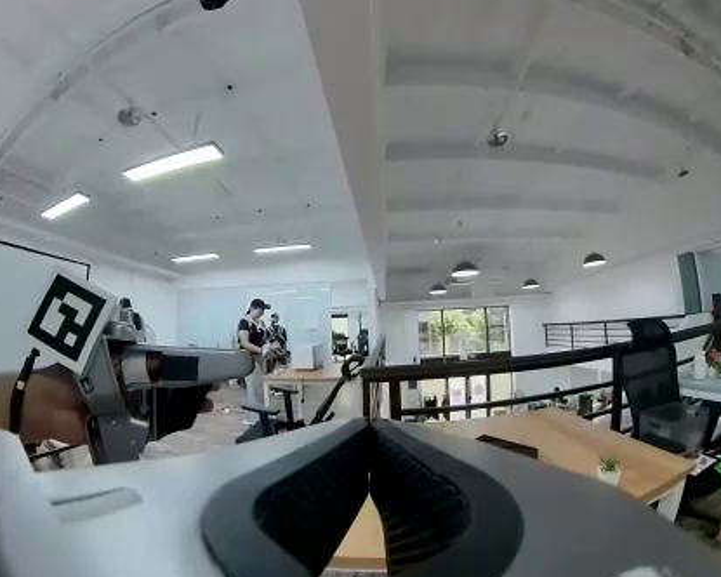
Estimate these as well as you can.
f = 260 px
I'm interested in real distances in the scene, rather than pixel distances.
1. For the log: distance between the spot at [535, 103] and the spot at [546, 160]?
1.20 m
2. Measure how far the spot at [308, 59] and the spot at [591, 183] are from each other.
5.01 m
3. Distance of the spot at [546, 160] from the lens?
3.27 m
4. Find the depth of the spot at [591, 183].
3.66 m
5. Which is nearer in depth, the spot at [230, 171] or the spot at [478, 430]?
the spot at [478, 430]
